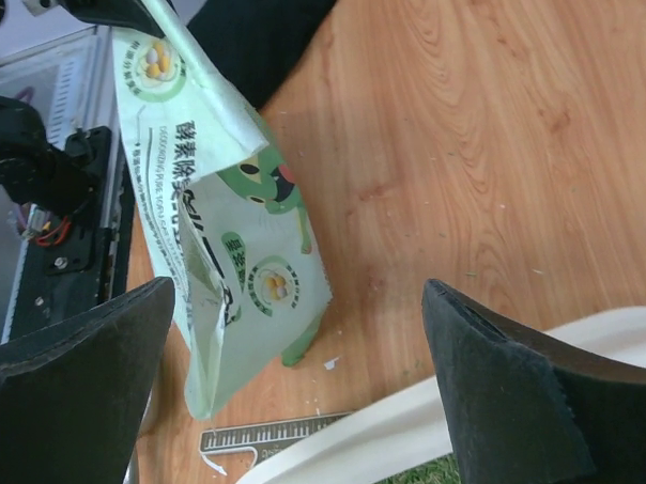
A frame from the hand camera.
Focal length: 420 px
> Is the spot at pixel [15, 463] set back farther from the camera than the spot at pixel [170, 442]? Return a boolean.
false
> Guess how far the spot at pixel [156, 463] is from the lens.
381 mm.
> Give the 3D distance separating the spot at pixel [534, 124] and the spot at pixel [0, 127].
My estimate is 511 mm.
